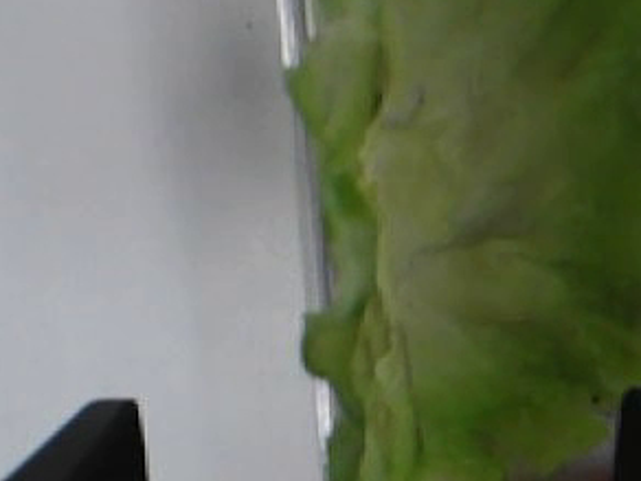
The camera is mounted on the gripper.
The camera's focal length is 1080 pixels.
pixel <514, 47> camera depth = 6.7 inches
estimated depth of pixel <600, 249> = 7.1 inches
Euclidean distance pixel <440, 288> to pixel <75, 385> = 2.7 inches
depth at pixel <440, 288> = 7.1 inches
